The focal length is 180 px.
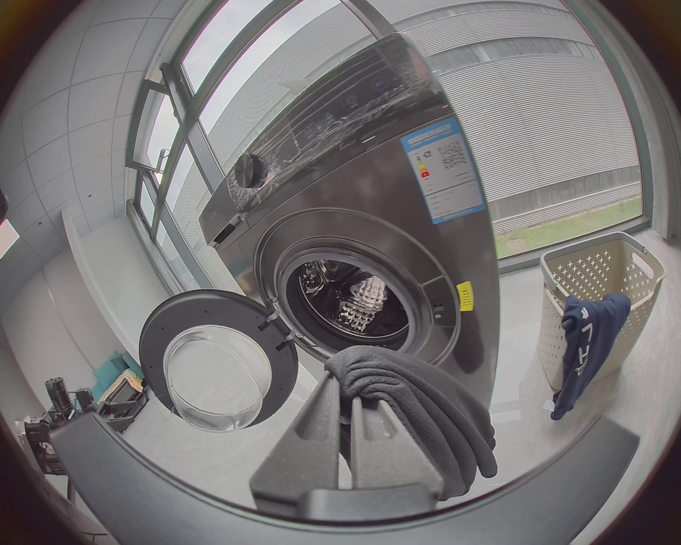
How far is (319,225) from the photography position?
0.941 ft

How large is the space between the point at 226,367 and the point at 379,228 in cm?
46.4

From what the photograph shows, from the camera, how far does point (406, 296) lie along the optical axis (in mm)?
289

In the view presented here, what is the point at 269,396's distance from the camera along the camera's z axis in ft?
1.526

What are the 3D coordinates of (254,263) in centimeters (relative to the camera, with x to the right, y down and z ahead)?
(-20.1, -2.0, 40.4)

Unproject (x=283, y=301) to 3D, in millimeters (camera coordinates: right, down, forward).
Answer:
(-142, 72, 441)

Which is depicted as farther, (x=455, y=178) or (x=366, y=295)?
(x=366, y=295)

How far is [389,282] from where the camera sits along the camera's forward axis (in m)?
0.288

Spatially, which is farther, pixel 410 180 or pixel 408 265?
pixel 408 265

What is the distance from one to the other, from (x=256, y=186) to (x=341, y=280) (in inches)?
20.15

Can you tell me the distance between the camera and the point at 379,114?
16.2cm

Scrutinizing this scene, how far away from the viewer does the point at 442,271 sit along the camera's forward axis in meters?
0.240

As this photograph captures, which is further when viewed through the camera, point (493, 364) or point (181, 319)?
point (181, 319)

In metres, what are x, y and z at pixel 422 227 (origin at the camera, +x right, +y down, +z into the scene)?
(0.104, -0.057, 0.220)

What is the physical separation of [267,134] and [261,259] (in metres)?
0.253

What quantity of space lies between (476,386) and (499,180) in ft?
3.030

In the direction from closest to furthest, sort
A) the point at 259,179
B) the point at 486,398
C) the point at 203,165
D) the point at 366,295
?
1. the point at 259,179
2. the point at 486,398
3. the point at 366,295
4. the point at 203,165

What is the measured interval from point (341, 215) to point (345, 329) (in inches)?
14.86

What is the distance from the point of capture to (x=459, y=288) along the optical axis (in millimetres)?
239

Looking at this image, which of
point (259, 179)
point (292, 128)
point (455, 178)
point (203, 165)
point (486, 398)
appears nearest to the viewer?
point (455, 178)

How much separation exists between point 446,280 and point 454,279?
0.012m

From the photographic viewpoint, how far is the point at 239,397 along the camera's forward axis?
1.299 ft

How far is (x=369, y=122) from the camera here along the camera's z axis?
17.2 cm
